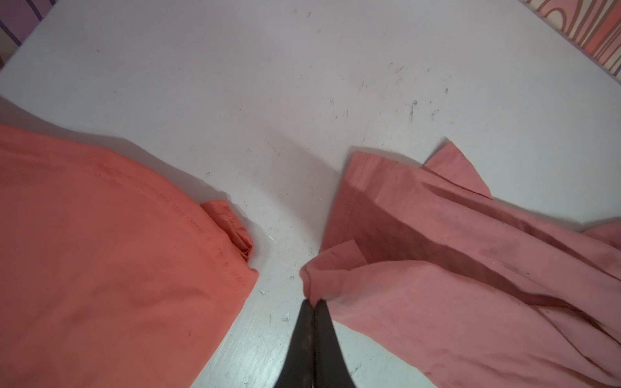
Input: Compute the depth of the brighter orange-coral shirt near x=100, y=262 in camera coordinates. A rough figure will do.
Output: 15 centimetres.
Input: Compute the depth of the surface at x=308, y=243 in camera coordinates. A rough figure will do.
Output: 19 centimetres.
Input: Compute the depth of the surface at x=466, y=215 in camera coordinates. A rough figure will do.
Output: 22 centimetres.
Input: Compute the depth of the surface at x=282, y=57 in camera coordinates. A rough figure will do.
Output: 21 centimetres.
